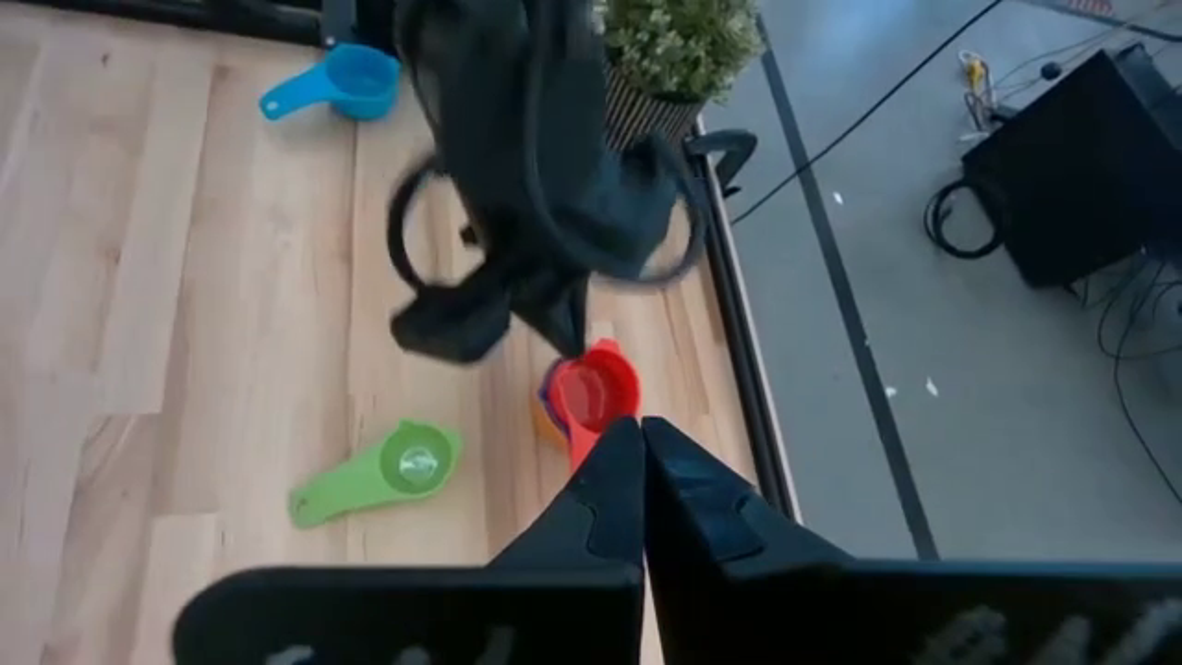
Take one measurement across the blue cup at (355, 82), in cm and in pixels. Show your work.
Physical span ≈ 10.6 cm
Edges: (285, 82), (396, 82)
Span in the image = 396 − 285 = 111 px
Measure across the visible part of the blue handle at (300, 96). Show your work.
Physical span ≈ 7.1 cm
Edges: (264, 116), (329, 81)
Span in the image = √((329 − 264)² + (116 − 81)²) = 74 px
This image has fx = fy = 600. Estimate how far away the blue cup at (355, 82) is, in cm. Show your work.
Depth = focal length × physical span / span in the image = 600 × 10.6 / 111 = 57.3 cm
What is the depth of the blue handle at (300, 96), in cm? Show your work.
Depth = focal length × physical span / span in the image = 600 × 7.1 / 74 = 57.6 cm
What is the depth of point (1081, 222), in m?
2.16
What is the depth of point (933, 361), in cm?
203.0
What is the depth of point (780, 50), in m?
2.50
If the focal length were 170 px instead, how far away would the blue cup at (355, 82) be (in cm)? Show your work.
Depth = focal length × physical span / span in the image = 170 × 10.6 / 111 = 16.2 cm
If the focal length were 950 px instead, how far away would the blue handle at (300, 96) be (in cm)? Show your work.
Depth = focal length × physical span / span in the image = 950 × 7.1 / 74 = 91.1 cm
